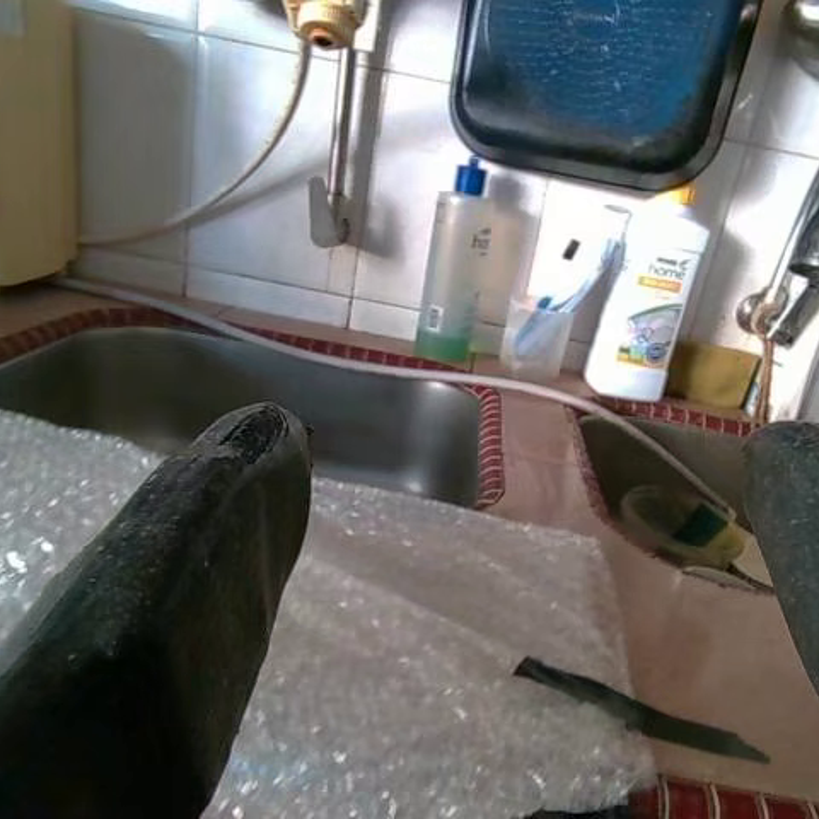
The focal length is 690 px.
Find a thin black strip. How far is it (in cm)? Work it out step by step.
Position in the image: (635, 710)
Endpoints: (515, 667), (767, 764)
Size in pixels = sqrt((767 - 515)^2 + (764 - 667)^2) = 270 px
Real size ≈ 11.5 cm
Distance = focal length * real size / size in pixels = 690 * 11.5 / 270 = 29.4 cm
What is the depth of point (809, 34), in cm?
65.4
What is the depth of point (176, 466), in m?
0.08
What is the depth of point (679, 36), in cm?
60.5
